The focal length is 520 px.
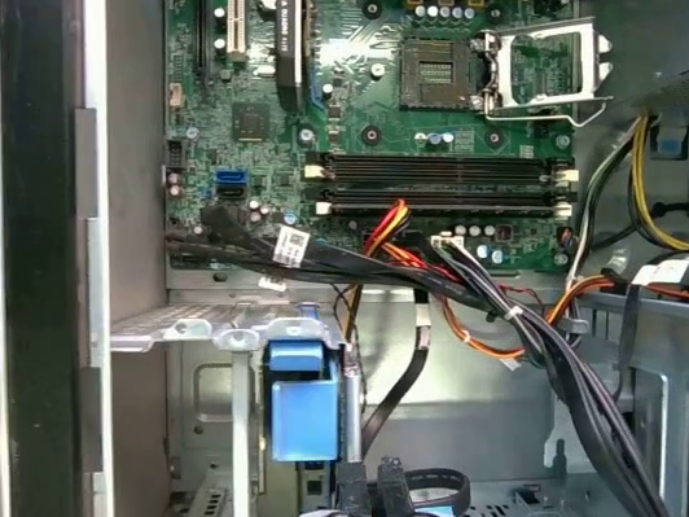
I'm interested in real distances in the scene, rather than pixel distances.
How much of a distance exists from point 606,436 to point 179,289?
9.38 inches

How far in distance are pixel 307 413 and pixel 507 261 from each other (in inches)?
7.61

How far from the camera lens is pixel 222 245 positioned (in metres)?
0.25

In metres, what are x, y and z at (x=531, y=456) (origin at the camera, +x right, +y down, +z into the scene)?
(0.124, 0.131, 0.337)

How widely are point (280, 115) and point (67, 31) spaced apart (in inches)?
6.52

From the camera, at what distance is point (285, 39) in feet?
0.77

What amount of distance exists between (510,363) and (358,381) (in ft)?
0.60

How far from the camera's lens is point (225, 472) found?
0.31 meters

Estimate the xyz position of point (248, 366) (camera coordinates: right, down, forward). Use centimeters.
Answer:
(-3.2, 3.5, 16.8)

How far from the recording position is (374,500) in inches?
5.09

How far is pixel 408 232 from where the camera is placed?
287 millimetres

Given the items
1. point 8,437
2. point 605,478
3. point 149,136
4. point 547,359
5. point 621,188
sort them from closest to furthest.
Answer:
1. point 8,437
2. point 605,478
3. point 547,359
4. point 149,136
5. point 621,188

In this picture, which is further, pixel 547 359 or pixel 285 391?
pixel 547 359

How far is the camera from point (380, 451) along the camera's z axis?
32.7cm

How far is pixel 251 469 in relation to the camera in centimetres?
16.9

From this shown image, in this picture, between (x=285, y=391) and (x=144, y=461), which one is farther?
(x=144, y=461)

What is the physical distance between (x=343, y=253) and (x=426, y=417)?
6.04 inches

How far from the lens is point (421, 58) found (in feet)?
1.01

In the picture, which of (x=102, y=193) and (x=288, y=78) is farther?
(x=288, y=78)

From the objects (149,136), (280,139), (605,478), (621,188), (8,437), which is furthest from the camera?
(621,188)

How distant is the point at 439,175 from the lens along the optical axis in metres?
0.30

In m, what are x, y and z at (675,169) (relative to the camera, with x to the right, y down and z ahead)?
(0.214, -0.058, 0.334)

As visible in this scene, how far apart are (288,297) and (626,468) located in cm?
19.6
